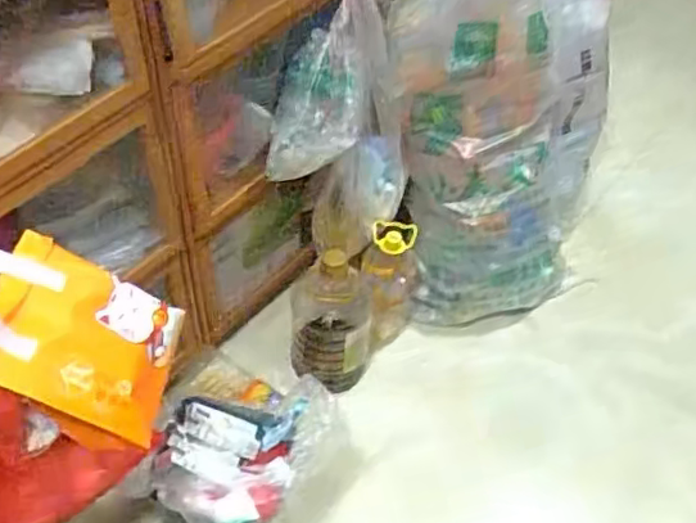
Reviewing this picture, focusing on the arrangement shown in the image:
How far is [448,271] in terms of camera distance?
159.9 cm

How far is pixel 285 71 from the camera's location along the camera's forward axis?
1.275 meters

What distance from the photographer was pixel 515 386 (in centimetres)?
164.4

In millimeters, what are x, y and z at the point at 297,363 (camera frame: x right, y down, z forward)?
(-109, 216, 1570)

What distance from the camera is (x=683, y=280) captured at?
71.10 inches

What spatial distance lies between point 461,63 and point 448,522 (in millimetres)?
914

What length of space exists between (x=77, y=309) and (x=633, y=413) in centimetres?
120.5

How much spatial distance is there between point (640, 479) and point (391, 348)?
583 mm

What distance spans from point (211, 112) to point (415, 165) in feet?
1.418

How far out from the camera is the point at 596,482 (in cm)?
164.7

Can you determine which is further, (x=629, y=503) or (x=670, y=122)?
(x=670, y=122)

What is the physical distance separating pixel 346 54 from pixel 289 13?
4.59 inches

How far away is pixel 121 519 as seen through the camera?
4.372 ft

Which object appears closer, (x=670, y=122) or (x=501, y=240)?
(x=501, y=240)

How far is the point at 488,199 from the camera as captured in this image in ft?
4.911

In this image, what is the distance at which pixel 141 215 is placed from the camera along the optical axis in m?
1.231

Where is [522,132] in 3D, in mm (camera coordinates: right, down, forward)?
(331, -246, 1482)

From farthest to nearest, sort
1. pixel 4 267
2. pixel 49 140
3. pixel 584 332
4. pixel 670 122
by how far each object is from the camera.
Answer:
pixel 670 122
pixel 584 332
pixel 49 140
pixel 4 267

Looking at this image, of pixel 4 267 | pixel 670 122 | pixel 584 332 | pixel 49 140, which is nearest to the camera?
pixel 4 267

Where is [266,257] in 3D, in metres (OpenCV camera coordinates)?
(-0.177, -0.008, 1.589)

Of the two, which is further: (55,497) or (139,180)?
(139,180)

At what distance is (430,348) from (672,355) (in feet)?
1.683

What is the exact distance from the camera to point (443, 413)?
165.0 centimetres
